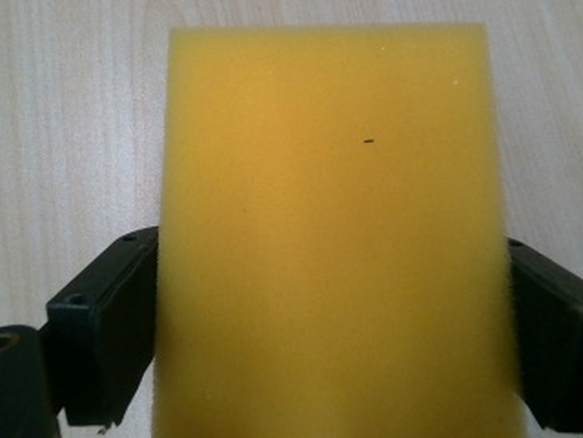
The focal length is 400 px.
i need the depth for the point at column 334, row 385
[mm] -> 65 millimetres.
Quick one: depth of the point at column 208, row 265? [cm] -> 6.8 centimetres.
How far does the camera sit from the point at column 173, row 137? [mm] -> 73 millimetres.
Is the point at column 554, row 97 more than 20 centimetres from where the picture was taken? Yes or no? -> No.
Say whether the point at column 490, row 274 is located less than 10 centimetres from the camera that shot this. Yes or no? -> Yes.
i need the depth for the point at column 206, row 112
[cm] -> 7.2 centimetres.
